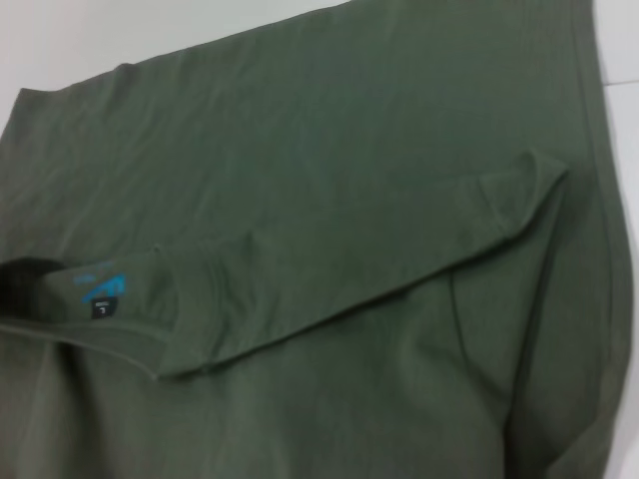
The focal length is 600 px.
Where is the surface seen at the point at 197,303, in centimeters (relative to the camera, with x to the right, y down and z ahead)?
(-7.5, 3.6, 35.2)

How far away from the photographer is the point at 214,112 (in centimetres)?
47.1

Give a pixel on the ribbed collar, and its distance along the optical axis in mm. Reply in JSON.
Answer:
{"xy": [91, 334], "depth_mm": 371}

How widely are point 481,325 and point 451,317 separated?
1.4cm

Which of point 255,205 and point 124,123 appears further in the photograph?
point 124,123

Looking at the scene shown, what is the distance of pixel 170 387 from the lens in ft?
1.058

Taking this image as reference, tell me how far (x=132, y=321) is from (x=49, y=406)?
0.213 feet

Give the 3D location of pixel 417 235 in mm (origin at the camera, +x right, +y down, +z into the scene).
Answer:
(47, -4, 311)

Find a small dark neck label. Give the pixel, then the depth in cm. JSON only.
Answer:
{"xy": [103, 306], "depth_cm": 38.2}

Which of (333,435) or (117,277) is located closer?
(333,435)

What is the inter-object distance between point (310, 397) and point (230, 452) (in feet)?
0.149

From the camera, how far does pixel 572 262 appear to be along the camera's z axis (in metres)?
0.268

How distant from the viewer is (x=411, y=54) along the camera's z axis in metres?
0.410

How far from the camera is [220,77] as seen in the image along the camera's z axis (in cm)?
49.9

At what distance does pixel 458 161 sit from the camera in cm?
33.4

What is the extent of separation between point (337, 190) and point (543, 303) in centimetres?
14.4

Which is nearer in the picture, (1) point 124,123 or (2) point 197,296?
(2) point 197,296

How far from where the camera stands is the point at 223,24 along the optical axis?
1.815ft

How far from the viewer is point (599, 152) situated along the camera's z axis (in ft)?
0.983
